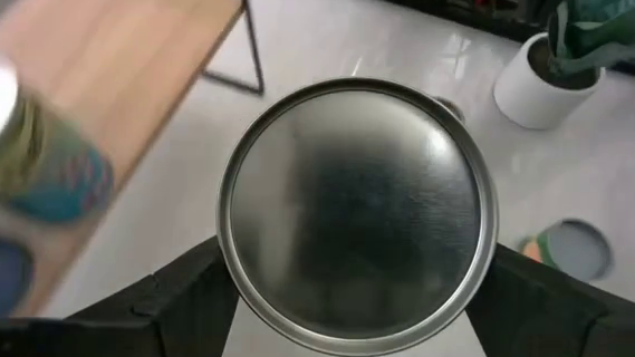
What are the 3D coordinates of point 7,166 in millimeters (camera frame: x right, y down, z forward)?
(-156, -6, 178)

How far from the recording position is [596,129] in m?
0.476

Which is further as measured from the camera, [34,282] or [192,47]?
[192,47]

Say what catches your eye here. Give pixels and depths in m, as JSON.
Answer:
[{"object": "carried can", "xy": [357, 211], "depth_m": 0.091}]

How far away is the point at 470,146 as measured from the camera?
3.58 inches

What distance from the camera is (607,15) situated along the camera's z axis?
0.326 meters

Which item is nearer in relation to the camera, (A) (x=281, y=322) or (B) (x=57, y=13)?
(A) (x=281, y=322)

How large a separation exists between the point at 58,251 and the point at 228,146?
234mm

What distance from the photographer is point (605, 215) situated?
1.399ft

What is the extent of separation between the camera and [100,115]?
0.290 m

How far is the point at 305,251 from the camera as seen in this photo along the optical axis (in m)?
0.089

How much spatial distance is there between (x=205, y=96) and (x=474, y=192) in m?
0.447

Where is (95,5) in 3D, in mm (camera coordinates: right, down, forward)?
(-212, -166, 342)

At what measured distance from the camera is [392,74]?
1.649ft

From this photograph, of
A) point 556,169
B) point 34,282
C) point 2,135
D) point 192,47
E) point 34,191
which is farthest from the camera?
point 556,169

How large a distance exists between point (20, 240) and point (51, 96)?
4.80 inches

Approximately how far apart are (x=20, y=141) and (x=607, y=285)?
53.3 centimetres

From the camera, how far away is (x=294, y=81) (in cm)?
49.3
